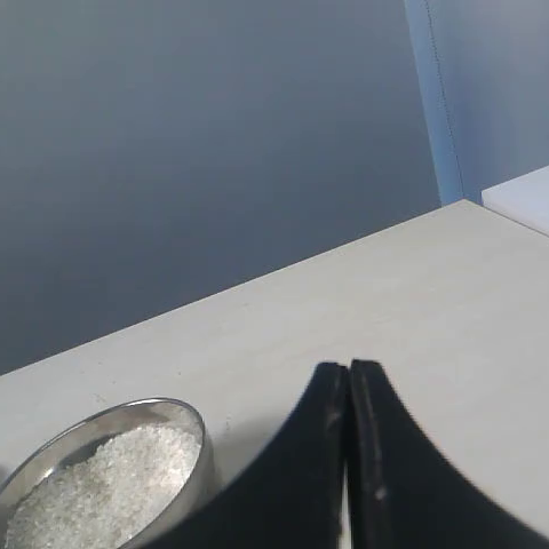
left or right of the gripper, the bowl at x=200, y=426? left
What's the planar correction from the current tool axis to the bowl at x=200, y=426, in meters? 0.092 m left, then 0.155 m down
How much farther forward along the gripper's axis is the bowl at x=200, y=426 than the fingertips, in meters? 0.194 m
